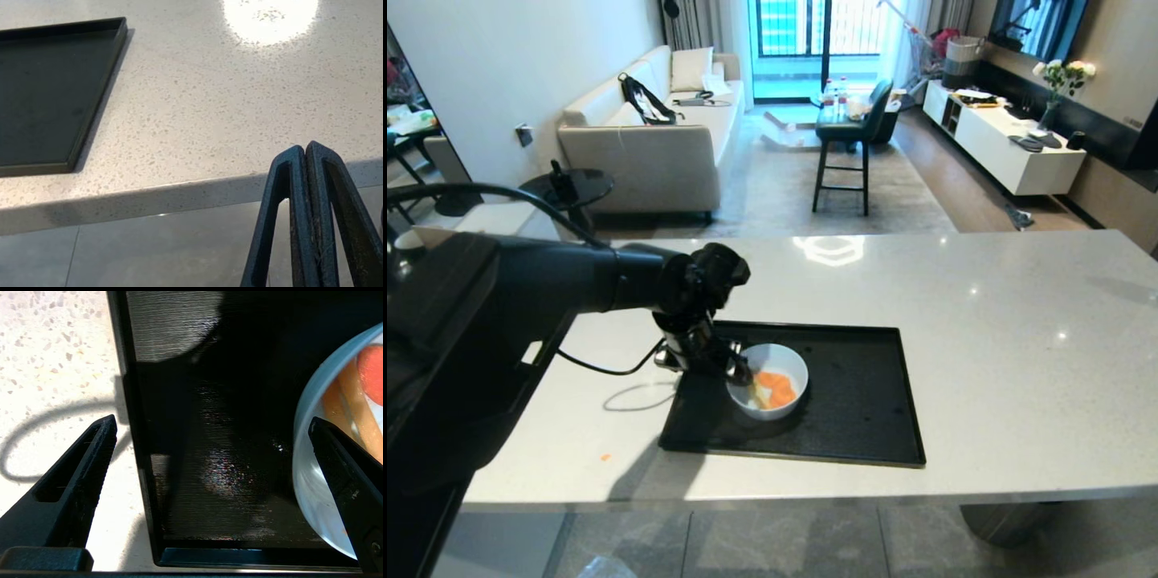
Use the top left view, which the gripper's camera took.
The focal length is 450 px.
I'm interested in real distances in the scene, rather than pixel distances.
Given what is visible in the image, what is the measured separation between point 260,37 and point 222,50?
4.8 cm

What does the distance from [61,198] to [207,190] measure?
0.13 metres

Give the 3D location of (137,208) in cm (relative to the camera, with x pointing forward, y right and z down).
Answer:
(40.5, -4.6, 5.8)

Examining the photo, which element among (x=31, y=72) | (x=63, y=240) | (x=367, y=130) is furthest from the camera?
(x=63, y=240)

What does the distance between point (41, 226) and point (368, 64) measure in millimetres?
357

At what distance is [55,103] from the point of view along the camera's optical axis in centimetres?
50.9

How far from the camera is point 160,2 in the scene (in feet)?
2.06

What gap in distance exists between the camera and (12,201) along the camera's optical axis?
0.42 m

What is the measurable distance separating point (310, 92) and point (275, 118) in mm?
49

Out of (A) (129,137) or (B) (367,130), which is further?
(A) (129,137)

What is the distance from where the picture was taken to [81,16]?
0.64m

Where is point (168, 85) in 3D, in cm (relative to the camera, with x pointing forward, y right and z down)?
(49.4, -2.2, -6.1)

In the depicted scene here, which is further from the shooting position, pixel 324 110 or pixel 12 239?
pixel 12 239

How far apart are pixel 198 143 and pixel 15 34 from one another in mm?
334

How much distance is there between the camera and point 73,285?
1.31 m

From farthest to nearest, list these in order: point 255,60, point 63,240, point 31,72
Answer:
1. point 63,240
2. point 31,72
3. point 255,60

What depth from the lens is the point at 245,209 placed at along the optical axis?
1.34 meters

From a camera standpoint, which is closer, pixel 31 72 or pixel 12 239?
pixel 31 72

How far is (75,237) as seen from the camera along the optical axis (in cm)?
143.1

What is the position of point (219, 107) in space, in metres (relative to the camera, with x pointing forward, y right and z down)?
(0.449, 0.029, -0.035)

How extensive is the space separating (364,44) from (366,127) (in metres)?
0.13

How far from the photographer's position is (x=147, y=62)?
1.746 feet

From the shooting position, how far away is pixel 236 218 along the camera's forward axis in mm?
1325
